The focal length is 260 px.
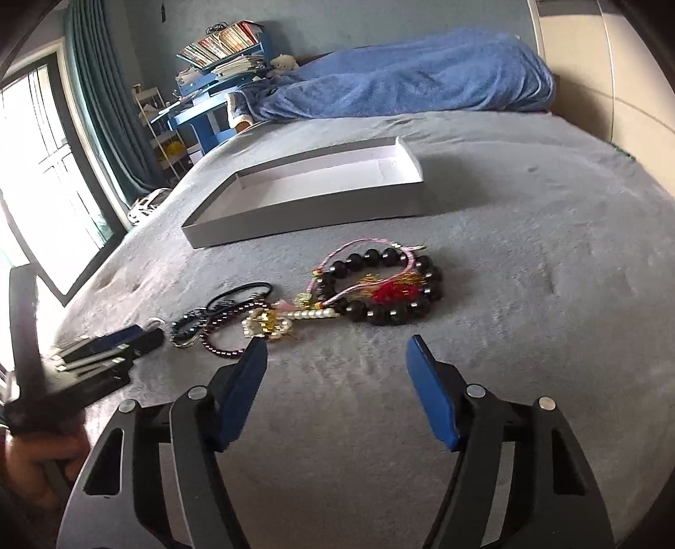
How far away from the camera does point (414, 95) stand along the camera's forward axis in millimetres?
753

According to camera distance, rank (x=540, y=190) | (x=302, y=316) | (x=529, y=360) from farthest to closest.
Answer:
(x=540, y=190), (x=302, y=316), (x=529, y=360)

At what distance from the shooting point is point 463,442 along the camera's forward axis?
0.183 ft

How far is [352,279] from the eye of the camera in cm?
20.5

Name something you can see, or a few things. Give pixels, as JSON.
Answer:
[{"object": "large black bead bracelet", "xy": [380, 287]}]

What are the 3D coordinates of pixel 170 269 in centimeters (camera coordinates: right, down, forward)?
(-21.8, -1.0, 29.6)

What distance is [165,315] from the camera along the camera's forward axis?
0.229 metres

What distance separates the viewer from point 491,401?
2.54 inches

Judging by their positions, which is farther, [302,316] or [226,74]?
[226,74]

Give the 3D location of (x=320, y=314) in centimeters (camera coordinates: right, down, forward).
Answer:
(-0.9, 2.5, 17.4)

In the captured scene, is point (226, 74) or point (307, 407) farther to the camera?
point (226, 74)

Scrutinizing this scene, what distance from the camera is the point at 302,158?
0.400m

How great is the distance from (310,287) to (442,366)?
13.7 cm

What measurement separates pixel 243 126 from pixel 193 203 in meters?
0.736

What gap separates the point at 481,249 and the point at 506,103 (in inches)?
34.84

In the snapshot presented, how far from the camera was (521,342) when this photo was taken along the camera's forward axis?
4.96 inches

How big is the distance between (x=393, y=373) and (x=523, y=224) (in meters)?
0.199

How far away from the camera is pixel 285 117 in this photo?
93.1 centimetres
